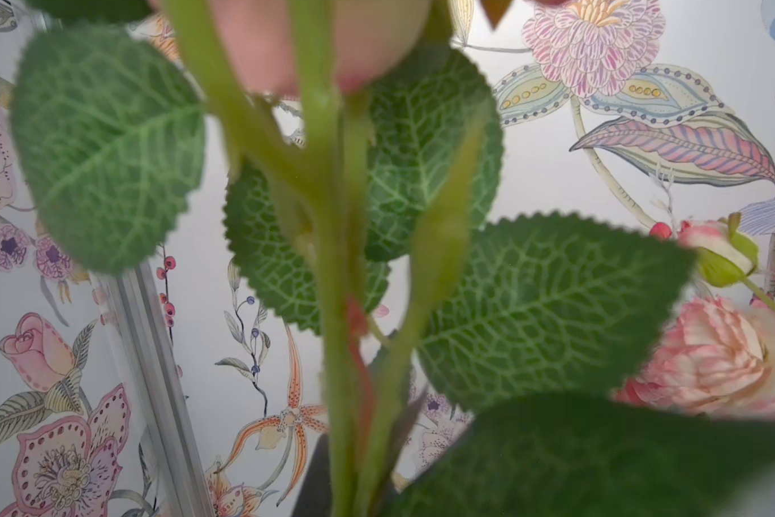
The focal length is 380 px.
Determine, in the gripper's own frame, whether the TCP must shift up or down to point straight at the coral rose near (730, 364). down
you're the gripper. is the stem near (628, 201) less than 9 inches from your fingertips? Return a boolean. false
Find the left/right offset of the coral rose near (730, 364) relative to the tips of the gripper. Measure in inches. 7.0 inches right
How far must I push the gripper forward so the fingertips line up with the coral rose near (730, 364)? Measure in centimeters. 7.1 centimeters
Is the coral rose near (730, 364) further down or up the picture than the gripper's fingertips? up
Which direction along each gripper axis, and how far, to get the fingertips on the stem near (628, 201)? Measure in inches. 9.5 inches right; 1.2 inches down; 9.7 inches forward
